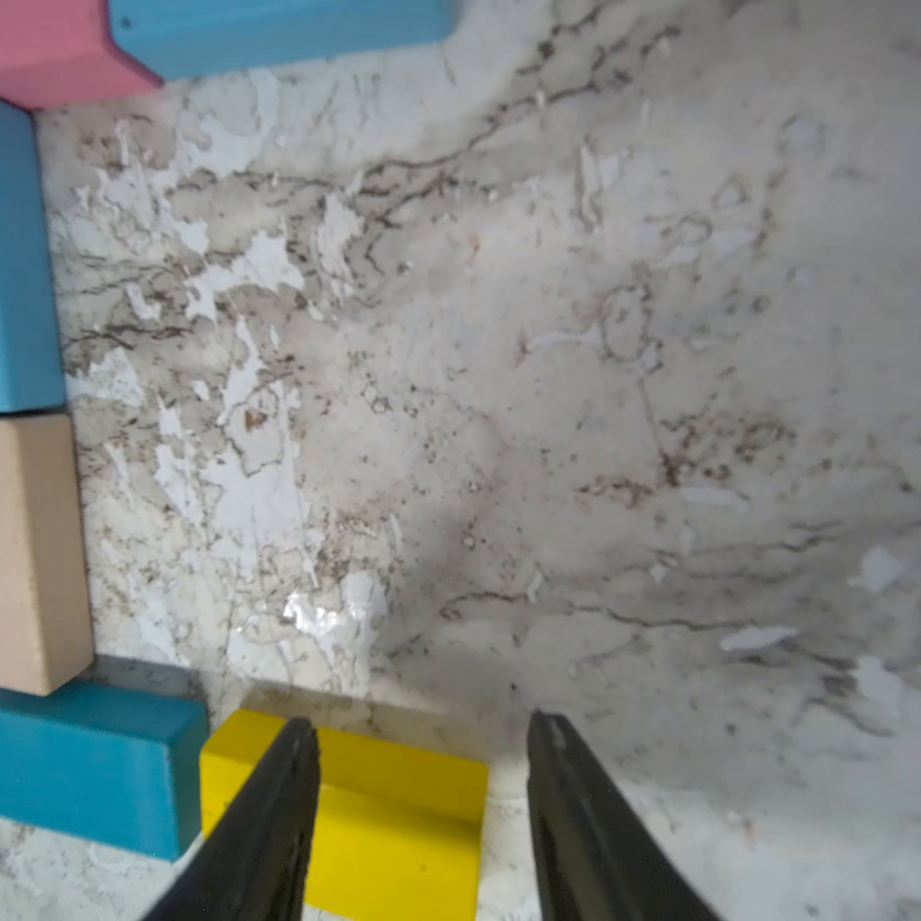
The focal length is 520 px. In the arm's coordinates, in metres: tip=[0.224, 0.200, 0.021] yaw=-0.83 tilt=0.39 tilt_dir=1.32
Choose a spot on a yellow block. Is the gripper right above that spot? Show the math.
Yellow block: pixel (390, 830)
Where the gripper would land: (431, 699)
Error right in the image ≈ -0.004 m
Error up in the image ≈ -0.016 m
Image right, in the arm's axes = (cos(yaw), sin(yaw)) = (cos(-0.83), sin(-0.83)) = (0.675, -0.738)
Image up, in the arm's axes = (-sin(yaw), cos(yaw)) = (0.738, 0.675)
Move = error right * image right + error up * image up = -0.004 * (0.675, -0.738) + (-0.016) * (0.738, 0.675) = (-0.015, -0.008) m
New position = tip + move = (0.224, 0.200) + (-0.015, -0.008) = (0.209, 0.192) m
Length of the move = sqrt((-0.015)^2 + (-0.008)^2) = 0.017 m
Lined up (within 0.02 m)? 0.017 < 0.02, so yes
